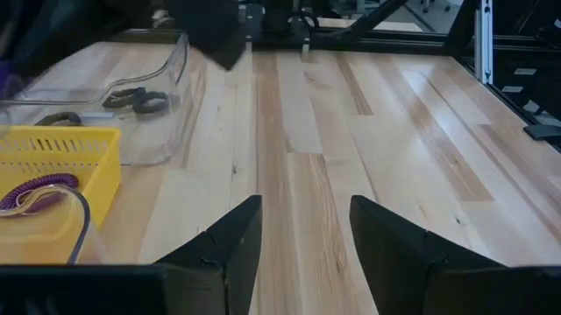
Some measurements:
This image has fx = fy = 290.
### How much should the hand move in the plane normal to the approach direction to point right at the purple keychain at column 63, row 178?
22.3 centimeters left, then 5.5 centimeters down

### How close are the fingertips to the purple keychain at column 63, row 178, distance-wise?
27.6 centimeters

